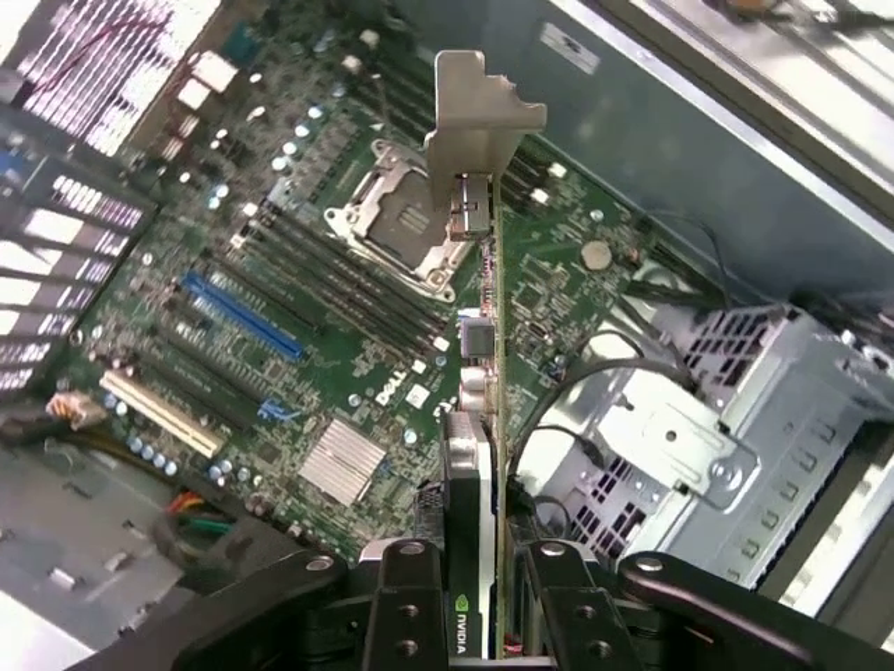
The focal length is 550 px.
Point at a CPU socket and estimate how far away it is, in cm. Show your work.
Pixel: (389, 224)
Opposite edges: (359, 185), (464, 255)
Apparent size = sqrt((464 - 359)**2 + (255 - 185)**2) = 126 px
True size ~ 8.3 cm
Distance = focal length * true size / apparent size = 550 * 8.3 / 126 = 36.2 cm
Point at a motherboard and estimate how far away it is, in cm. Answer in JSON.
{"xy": [268, 350], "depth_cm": 36.5}
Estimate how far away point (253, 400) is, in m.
0.36
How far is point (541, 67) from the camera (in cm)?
29.0
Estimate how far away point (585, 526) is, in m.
0.36
